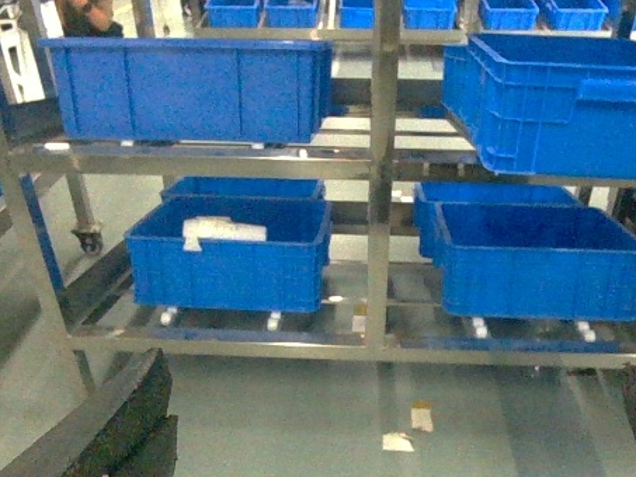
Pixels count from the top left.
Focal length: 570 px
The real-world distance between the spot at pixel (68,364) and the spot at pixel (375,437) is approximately 0.7 m.
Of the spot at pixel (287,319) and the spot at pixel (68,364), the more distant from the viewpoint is the spot at pixel (287,319).
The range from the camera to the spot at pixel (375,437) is 1.3 m.
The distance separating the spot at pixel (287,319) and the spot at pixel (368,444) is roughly 0.4 m.
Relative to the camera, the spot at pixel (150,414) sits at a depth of 0.1 m.
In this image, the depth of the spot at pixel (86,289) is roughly 1.3 m.
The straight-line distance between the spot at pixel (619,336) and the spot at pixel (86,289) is 1.2 m.
